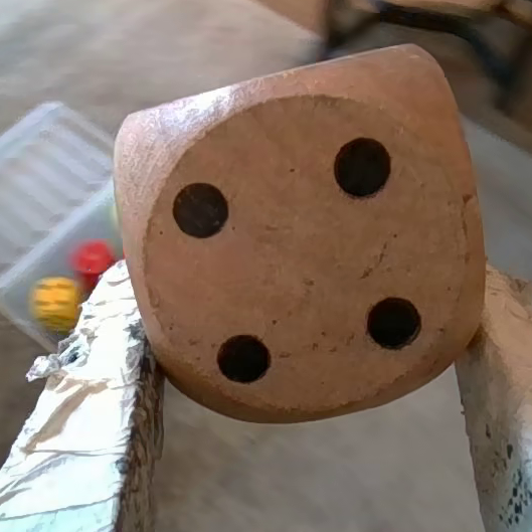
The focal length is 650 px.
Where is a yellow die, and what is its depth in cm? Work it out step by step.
Position in the image: (56, 297)
Opposite edges: (49, 328), (60, 277)
Apparent size = √((60 − 49)² + (328 − 277)²) = 52 px
Real size ≈ 6.3 cm
Distance = focal length × real size / apparent size = 650 × 6.3 / 52 = 78.8 cm
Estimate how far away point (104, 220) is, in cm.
88.6
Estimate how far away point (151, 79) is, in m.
1.006
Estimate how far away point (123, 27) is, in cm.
105.8
